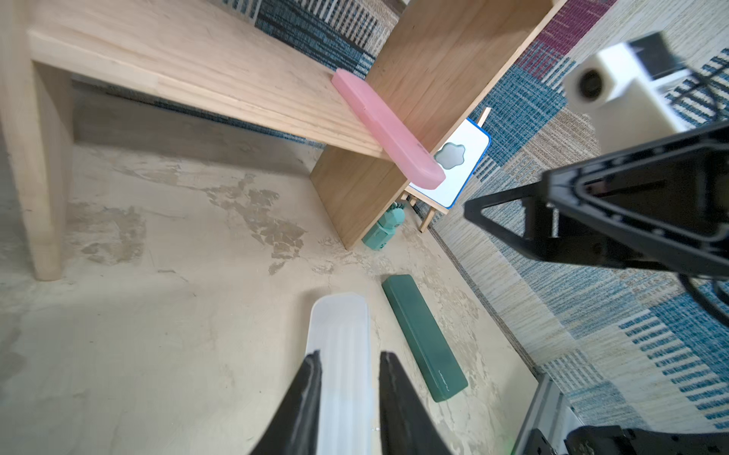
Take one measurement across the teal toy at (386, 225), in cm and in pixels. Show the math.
True size ≈ 10.3 cm
Edge pixels: (369, 246), (402, 208)
Size in pixels = √((402 − 369)² + (246 − 208)²) = 50 px
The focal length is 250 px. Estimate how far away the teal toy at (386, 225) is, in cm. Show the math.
Distance from the camera = focal length × true size ÷ size in pixels = 250 × 10.3 ÷ 50 = 51.5 cm
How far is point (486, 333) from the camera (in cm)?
58.1
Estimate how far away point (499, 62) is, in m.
0.304
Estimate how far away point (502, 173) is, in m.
0.695
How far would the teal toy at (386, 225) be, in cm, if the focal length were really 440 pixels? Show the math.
Distance from the camera = focal length × true size ÷ size in pixels = 440 × 10.3 ÷ 50 = 90.6 cm
